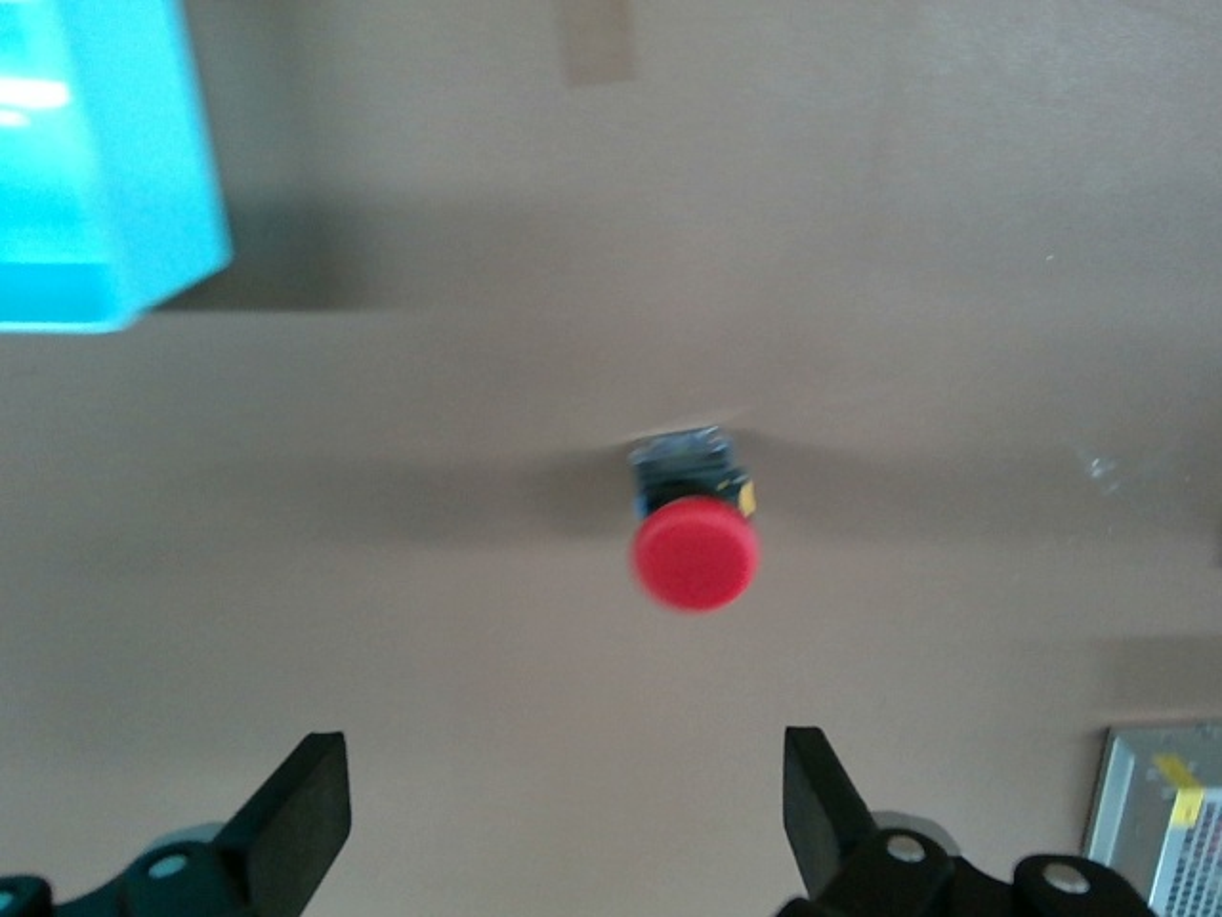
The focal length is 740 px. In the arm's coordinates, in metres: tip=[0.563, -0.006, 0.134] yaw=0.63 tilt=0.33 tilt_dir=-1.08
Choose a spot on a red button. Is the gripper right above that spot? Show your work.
Red button: at (697, 545)
Spot straight below the gripper: (606, 475)
Offset right in the picture ≈ 0.033 m
Offset up in the picture ≈ 0.007 m (measured in the arm's xy plane; from this camera angle, the point appears below the landing spot)
Picture right, in the arm's axes = (cos(yaw), sin(yaw)) = (cos(0.63), sin(0.63)) = (0.808, 0.589)
Picture up, in the arm's axes = (-sin(yaw), cos(yaw)) = (-0.589, 0.808)
Move = offset right · picture right + offset up · picture up = 0.033 · (0.808, 0.589) + 0.007 · (-0.589, 0.808) = (0.023, 0.025) m
Goal = tip + move = (0.563, -0.006) + (0.023, 0.025) = (0.586, 0.019) m
Distance to move = √(0.023² + 0.025²) = 0.034 m
Lined up (within 0.02 m)? 0.034 ≥ 0.02, so no
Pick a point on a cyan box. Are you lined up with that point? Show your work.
Cyan box: at (111, 214)
Spot straight below the gripper: (606, 475)
Offset right in the picture ≈ -0.131 m
Offset up in the picture ≈ 0.108 m
Picture right, in the arm's axes = (cos(yaw), sin(yaw)) = (cos(0.63), sin(0.63)) = (0.808, 0.589)
Picture up, in the arm's axes = (-sin(yaw), cos(yaw)) = (-0.589, 0.808)
Move = offset right · picture right + offset up · picture up = -0.131 · (0.808, 0.589) + 0.108 · (-0.589, 0.808) = (-0.169, 0.010) m
Goal = tip + move = (0.563, -0.006) + (-0.169, 0.010) = (0.394, 0.004) m
Distance to move = √((-0.169)² + 0.010²) = 0.169 m
Lined up (within 0.02 m)? 0.169 ≥ 0.02, so no
